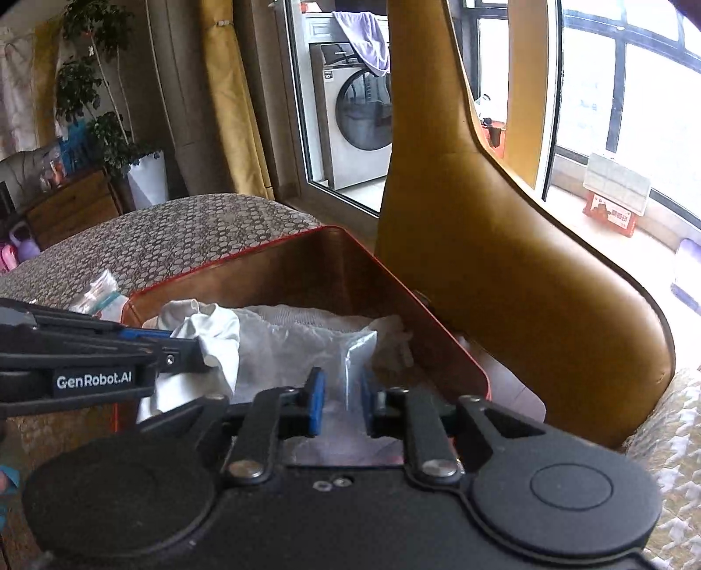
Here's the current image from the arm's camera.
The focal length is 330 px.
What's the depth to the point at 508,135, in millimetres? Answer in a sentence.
It's about 571 millimetres away.

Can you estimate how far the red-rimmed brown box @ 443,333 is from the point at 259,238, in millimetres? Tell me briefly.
Somewhere around 278 millimetres.

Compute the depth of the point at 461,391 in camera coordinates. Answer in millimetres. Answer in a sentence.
I'd estimate 156 millimetres.

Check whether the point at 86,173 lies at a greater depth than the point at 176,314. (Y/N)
Y

